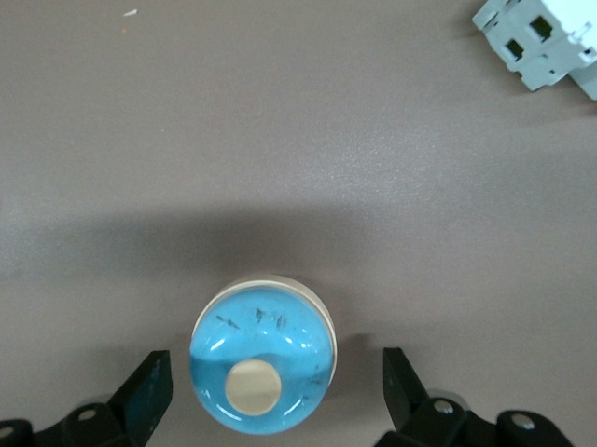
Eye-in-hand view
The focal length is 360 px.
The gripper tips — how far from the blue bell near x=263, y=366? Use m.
Roughly 0.04 m.

